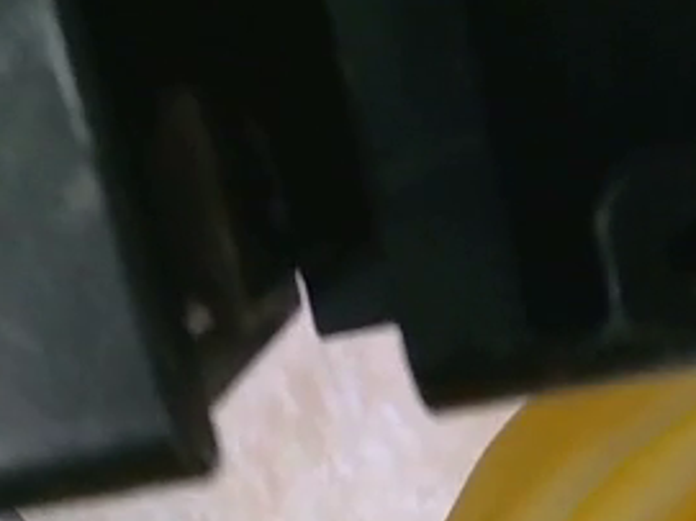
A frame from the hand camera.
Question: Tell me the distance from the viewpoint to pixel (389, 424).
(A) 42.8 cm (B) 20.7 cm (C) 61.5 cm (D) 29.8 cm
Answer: B

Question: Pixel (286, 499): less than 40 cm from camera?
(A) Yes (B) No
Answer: A

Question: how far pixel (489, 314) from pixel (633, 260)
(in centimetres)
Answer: 0.6 cm

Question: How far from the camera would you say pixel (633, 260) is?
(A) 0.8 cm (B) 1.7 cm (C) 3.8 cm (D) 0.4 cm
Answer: C

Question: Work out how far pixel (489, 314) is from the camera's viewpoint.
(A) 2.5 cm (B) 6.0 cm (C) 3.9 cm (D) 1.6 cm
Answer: C

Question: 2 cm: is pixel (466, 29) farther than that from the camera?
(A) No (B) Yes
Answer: B

